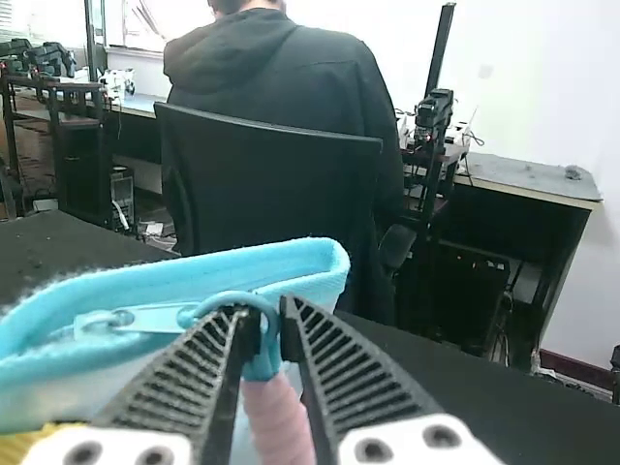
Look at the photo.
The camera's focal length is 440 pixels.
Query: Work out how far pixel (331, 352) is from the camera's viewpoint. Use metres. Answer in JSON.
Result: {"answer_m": 0.10}
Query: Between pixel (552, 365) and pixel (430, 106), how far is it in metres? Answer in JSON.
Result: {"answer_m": 1.06}
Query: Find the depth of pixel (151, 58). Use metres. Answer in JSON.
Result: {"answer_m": 2.53}
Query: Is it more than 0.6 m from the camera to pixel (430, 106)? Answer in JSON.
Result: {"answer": true}
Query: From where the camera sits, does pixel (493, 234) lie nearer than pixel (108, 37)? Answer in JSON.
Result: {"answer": true}
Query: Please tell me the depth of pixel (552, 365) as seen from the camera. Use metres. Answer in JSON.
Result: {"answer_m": 1.58}
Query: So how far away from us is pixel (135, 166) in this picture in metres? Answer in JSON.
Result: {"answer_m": 2.59}
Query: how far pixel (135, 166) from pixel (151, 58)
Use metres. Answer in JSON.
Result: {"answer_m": 0.62}
